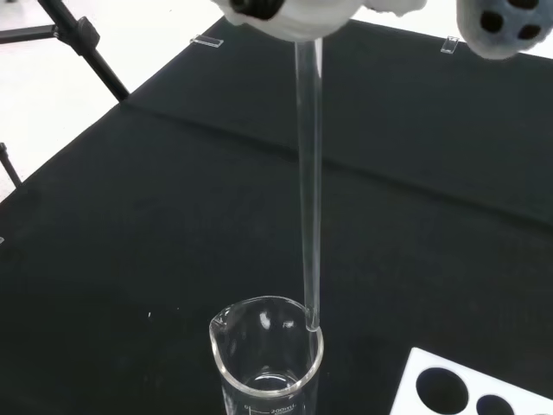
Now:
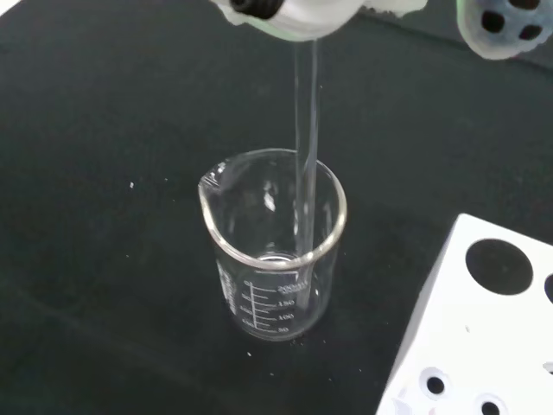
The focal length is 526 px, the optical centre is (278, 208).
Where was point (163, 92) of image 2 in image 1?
[176, 230]
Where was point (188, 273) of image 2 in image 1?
[196, 392]
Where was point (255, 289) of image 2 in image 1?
[253, 411]
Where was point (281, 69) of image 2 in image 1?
[273, 208]
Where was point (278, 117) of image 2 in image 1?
[271, 250]
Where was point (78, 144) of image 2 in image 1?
[104, 278]
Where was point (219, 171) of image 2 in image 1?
[225, 314]
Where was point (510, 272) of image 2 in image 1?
[451, 393]
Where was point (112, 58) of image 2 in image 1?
[133, 201]
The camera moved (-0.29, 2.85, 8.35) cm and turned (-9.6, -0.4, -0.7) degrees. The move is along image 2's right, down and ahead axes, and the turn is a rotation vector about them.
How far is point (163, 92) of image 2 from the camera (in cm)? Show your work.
Match in image 1: (176, 230)
Lens distortion: small
Without the rotation = (176, 230) rotated by (9.6, 0.4, 0.7) degrees = (179, 140)
Disparity in y = 140 - 92 = 48 px
Pixels from centre = 140 - 208 = -68 px
Depth = (focal length × move down - pixels from centre × move ahead) / disparity = (526 × 2.85 - (-68) × 8.35) / 48 = (1499.1 - (-567.8)) / 48 = 2066.9 / 48 = 43.1 cm
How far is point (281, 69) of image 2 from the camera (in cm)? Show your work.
Match in image 1: (273, 208)
Lens distortion: small
Without the rotation = (273, 208) rotated by (9.6, 0.4, 0.7) degrees = (277, 119)
Disparity in y = 119 - 69 = 50 px
Pixels from centre = 119 - 208 = -89 px
Depth = (focal length × move down - pixels from centre × move ahead) / disparity = (526 × 2.85 - (-89) × 8.35) / 50 = (1499.1 - (-743.15)) / 50 = 2242.25 / 50 = 44.8 cm
